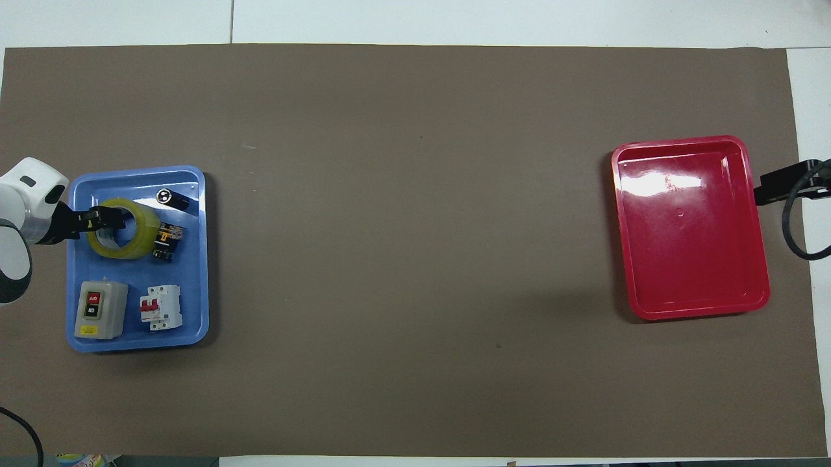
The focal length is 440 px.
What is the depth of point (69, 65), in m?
0.910
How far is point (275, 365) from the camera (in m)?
0.834
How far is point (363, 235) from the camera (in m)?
0.856
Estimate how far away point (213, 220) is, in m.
0.847
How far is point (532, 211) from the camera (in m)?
0.857
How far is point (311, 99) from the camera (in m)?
0.885
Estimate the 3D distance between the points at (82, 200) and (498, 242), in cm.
79.7
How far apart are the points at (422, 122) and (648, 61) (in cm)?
46.8
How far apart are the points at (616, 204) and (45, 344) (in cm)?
111.3
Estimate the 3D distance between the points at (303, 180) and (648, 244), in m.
0.678
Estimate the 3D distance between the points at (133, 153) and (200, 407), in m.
0.508
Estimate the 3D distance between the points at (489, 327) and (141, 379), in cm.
65.0
